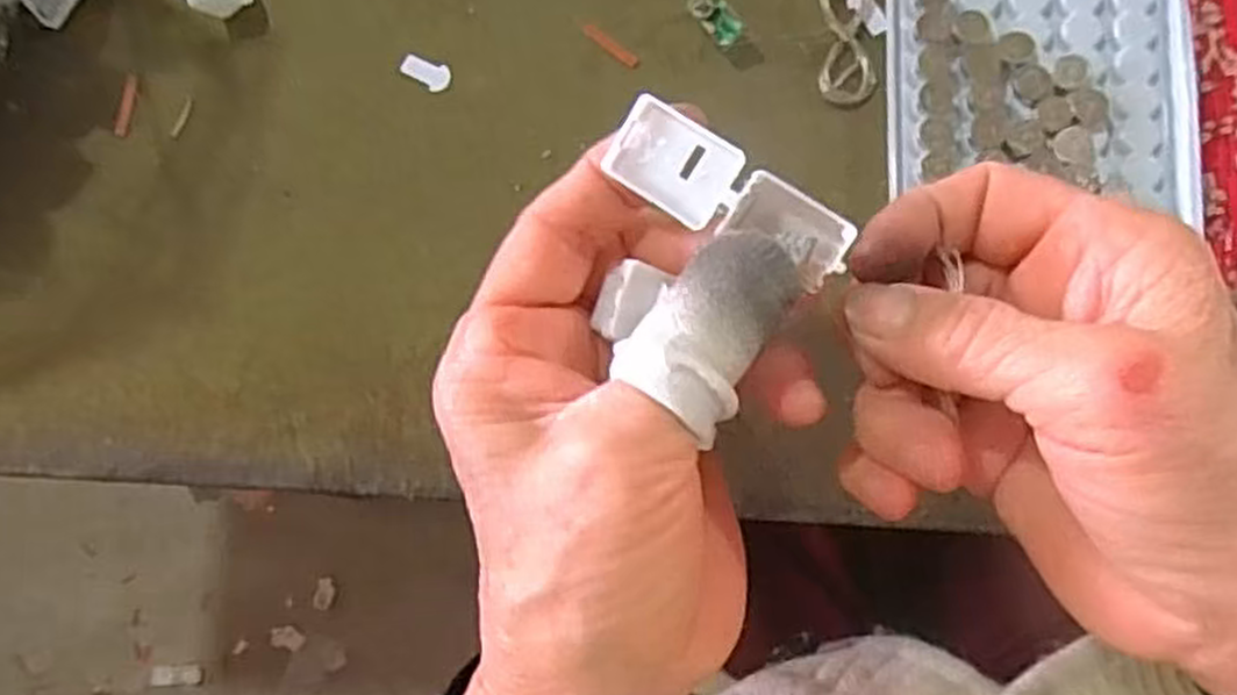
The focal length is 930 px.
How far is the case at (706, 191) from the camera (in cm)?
20.4
